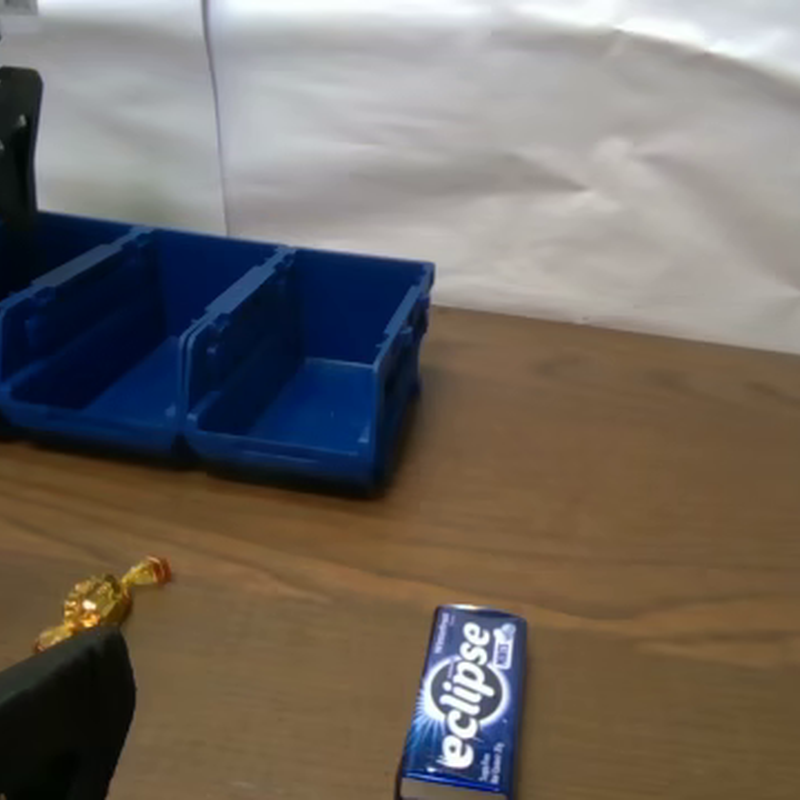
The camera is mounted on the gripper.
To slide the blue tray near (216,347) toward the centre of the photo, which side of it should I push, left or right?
left

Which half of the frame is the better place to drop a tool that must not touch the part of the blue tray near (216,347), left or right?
right

